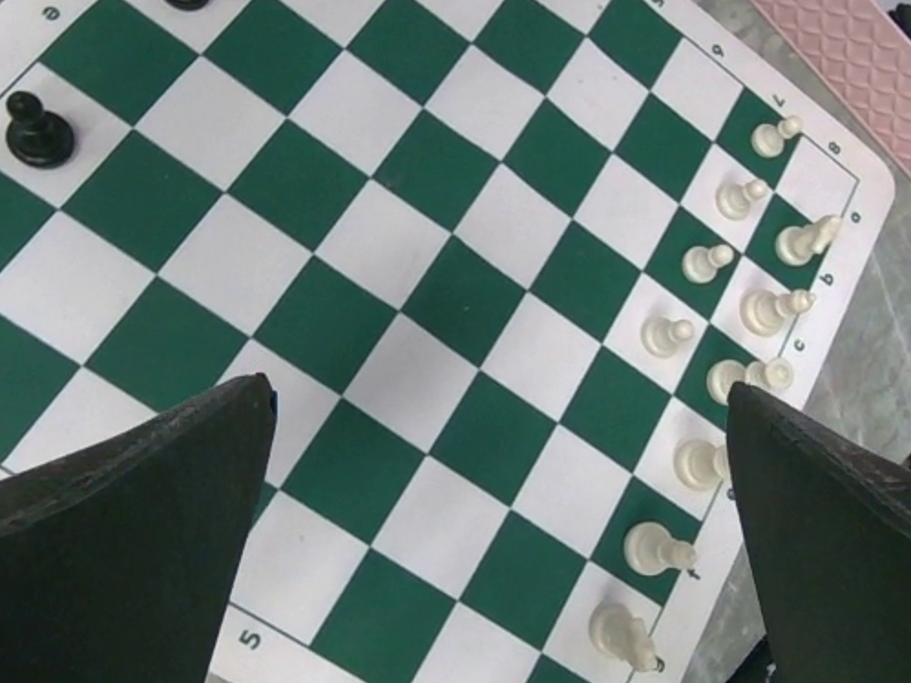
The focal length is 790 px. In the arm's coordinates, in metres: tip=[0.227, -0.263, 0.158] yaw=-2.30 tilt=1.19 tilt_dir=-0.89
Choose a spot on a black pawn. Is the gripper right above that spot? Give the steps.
Black pawn: pixel (39, 136)
Spot straight below the gripper: (368, 456)
Error right in the image ≈ -0.112 m
Error up in the image ≈ 0.094 m
Image right, in the arm's axes = (cos(yaw), sin(yaw)) = (cos(-2.30), sin(-2.30)) = (-0.666, -0.746)
Image up, in the arm's axes = (-sin(yaw), cos(yaw)) = (0.746, -0.666)
Move = error right · image right + error up · image up = -0.112 · (-0.666, -0.746) + 0.094 · (0.746, -0.666) = (0.145, 0.021) m
Target = tip + move = (0.227, -0.263) + (0.145, 0.021) = (0.372, -0.242) m
Distance to move = √(0.145² + 0.021²) = 0.147 m
Lined up (within 0.02 m)? 0.147 ≥ 0.02, so no
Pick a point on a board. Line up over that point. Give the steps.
Board: pixel (378, 209)
Spot straight below the gripper: (368, 456)
Error right in the image ≈ -0.002 m
Error up in the image ≈ 0.091 m
Image right, in the arm's axes = (cos(yaw), sin(yaw)) = (cos(-2.30), sin(-2.30)) = (-0.666, -0.746)
Image up, in the arm's axes = (-sin(yaw), cos(yaw)) = (0.746, -0.666)
Move = error right · image right + error up · image up = -0.002 · (-0.666, -0.746) + 0.091 · (0.746, -0.666) = (0.069, -0.059) m
Target = tip + move = (0.227, -0.263) + (0.069, -0.059) = (0.296, -0.322) m
Distance to move = √(0.069² + (-0.059)²) = 0.091 m
Already lined up (within 0.02 m)? 0.091 ≥ 0.02, so no
